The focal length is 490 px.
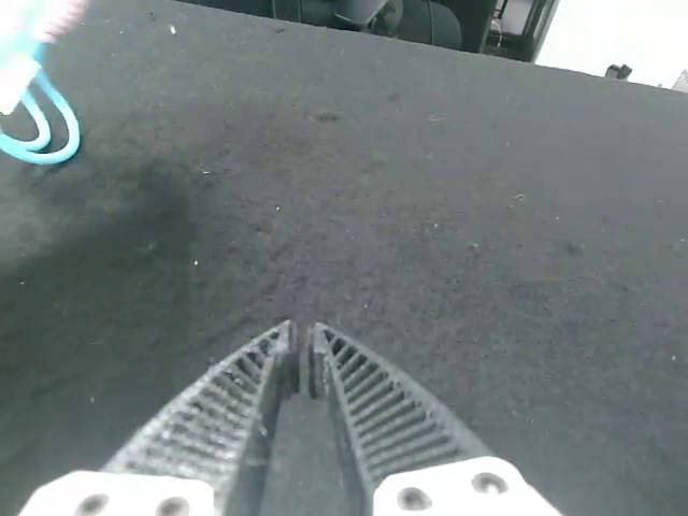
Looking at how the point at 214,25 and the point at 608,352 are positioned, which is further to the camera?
the point at 214,25

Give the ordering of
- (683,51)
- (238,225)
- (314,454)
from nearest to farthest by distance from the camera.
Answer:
(314,454)
(238,225)
(683,51)

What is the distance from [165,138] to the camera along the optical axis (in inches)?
11.32

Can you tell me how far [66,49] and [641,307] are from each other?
392mm

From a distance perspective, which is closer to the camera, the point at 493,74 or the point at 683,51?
the point at 493,74

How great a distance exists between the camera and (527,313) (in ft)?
0.725

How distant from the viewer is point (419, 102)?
314 millimetres

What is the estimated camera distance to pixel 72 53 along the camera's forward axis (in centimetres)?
34.3

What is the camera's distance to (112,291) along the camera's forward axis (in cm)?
22.1

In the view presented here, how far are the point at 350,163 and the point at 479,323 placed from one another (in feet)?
0.382

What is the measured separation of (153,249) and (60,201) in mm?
63

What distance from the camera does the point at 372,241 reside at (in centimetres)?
24.4

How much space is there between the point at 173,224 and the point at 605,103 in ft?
0.922

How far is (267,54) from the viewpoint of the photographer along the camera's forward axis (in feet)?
1.136

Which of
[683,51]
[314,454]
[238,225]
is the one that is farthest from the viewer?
[683,51]

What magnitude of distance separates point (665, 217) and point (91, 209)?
0.301 meters

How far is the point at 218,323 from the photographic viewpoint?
8.40 inches

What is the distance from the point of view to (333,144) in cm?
28.7

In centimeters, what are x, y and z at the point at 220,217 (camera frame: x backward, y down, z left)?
(-25.0, -1.9, 6.0)

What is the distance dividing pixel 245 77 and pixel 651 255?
0.263 meters

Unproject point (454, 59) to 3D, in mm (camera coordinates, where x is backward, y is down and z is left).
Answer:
(-347, -138, -82)

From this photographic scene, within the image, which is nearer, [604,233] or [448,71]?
[604,233]

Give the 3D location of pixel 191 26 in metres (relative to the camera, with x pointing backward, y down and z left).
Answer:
(-0.368, -0.172, 0.110)
